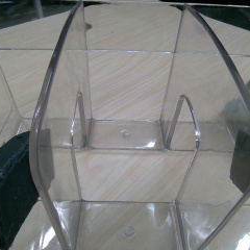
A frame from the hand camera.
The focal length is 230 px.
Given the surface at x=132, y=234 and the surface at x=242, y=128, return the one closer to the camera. the surface at x=242, y=128
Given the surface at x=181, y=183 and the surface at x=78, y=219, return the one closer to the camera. the surface at x=78, y=219
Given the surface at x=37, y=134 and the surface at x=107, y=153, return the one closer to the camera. the surface at x=37, y=134
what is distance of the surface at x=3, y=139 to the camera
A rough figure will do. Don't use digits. twenty-three centimetres
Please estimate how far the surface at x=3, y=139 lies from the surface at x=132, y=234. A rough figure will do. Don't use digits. sixteen centimetres
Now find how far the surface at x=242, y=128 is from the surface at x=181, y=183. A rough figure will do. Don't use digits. thirteen centimetres
